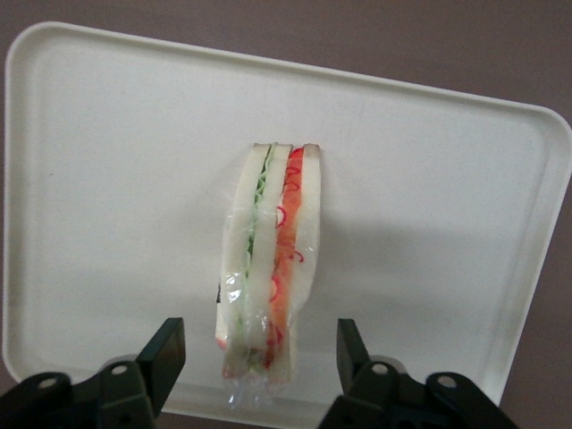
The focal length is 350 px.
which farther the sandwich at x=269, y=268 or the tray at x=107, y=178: The tray
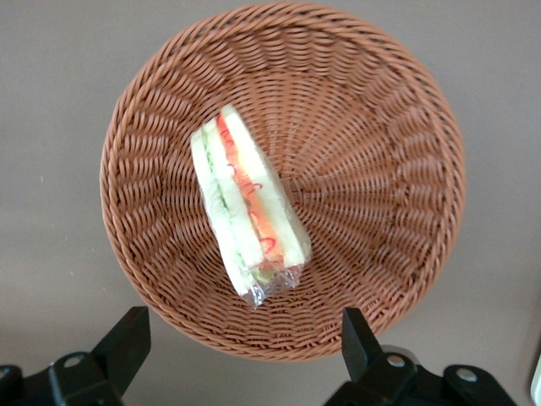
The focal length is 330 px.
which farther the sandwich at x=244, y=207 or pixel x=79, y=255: Pixel x=79, y=255
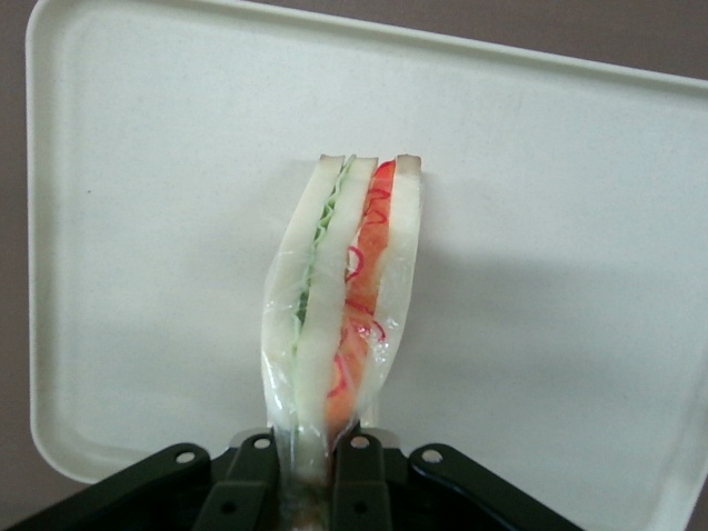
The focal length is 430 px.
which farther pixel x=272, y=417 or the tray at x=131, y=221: The tray at x=131, y=221
